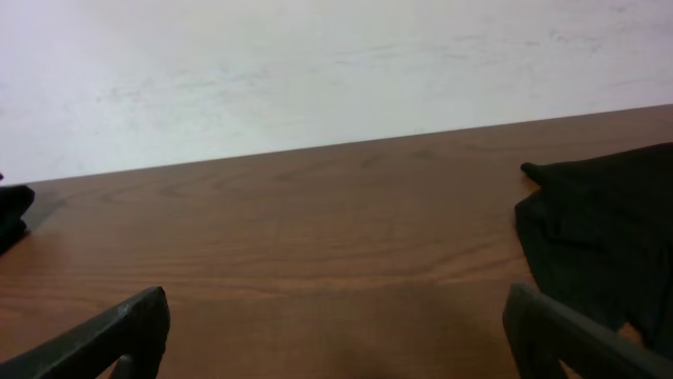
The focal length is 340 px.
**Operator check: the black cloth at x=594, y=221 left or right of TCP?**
right

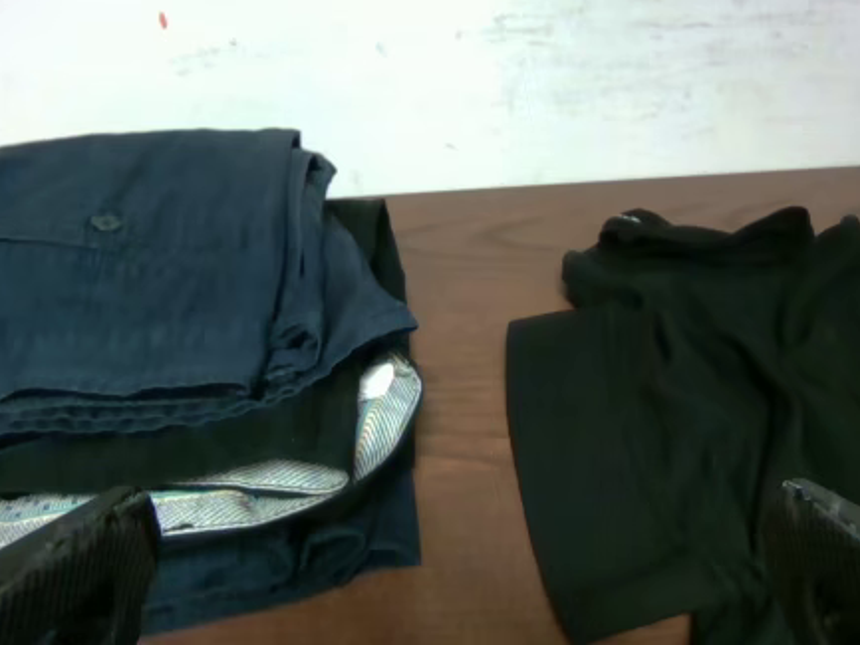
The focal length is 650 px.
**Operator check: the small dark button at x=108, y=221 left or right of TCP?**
left

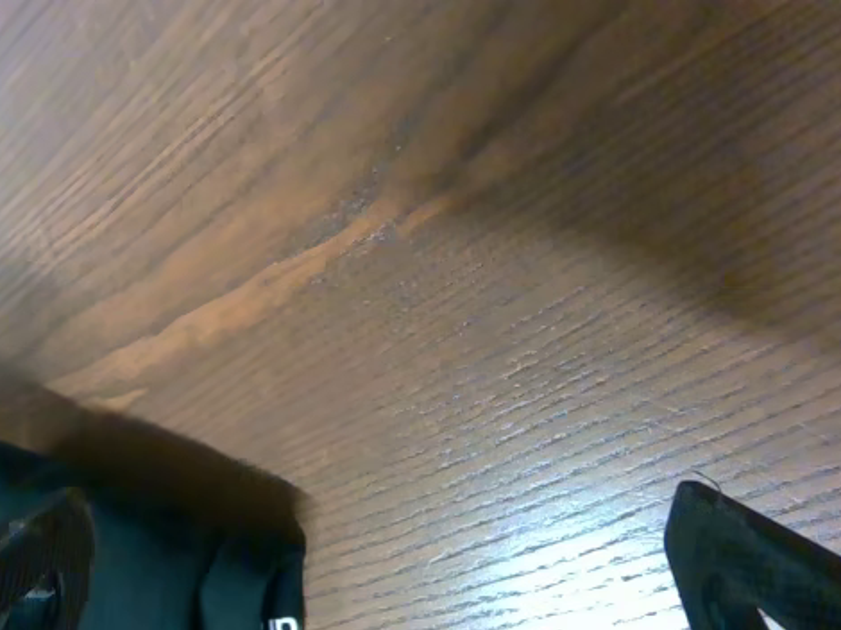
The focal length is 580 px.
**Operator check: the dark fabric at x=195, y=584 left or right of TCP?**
left

